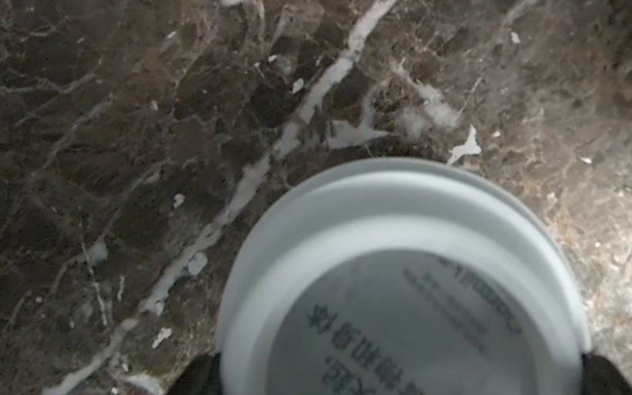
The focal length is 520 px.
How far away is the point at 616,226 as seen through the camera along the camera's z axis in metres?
0.153

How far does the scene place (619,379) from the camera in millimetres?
84

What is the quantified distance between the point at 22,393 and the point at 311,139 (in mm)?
136

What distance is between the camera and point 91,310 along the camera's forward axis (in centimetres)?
20.6

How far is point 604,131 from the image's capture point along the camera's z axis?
146mm

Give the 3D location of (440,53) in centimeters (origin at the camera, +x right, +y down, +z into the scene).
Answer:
(3.9, -4.2, 15.4)

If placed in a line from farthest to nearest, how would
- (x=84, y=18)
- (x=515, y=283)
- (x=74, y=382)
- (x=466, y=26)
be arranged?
(x=74, y=382) > (x=84, y=18) > (x=466, y=26) > (x=515, y=283)

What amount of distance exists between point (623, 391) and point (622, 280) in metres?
0.088

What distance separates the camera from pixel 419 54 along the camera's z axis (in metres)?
0.156

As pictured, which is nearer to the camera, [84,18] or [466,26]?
[466,26]

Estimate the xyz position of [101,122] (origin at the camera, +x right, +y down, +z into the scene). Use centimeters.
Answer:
(-7.0, -2.5, 18.9)

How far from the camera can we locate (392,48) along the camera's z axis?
15.7 centimetres

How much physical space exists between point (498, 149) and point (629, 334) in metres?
0.068

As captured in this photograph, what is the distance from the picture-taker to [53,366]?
215 millimetres

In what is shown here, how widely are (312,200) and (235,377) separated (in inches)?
1.19

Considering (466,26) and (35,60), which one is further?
(35,60)

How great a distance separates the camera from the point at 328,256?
9.3cm

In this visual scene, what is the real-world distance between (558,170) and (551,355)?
0.270 ft

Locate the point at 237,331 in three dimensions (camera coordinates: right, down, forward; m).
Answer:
(-0.012, 0.020, 0.099)

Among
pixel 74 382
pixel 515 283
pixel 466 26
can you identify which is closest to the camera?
pixel 515 283

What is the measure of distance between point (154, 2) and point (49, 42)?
39 mm

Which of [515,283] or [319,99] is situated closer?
[515,283]

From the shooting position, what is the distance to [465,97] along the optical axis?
0.155 m
